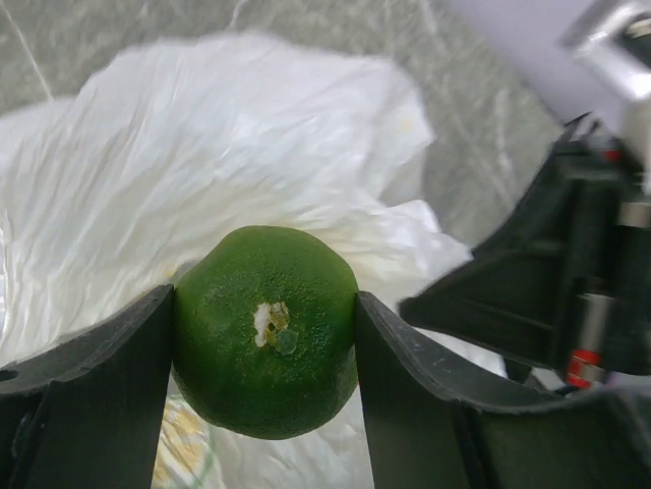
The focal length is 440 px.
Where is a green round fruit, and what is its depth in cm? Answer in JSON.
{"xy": [264, 361], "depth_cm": 12.2}
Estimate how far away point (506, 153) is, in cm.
45.7
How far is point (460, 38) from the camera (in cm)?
47.9
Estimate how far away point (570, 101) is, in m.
0.522
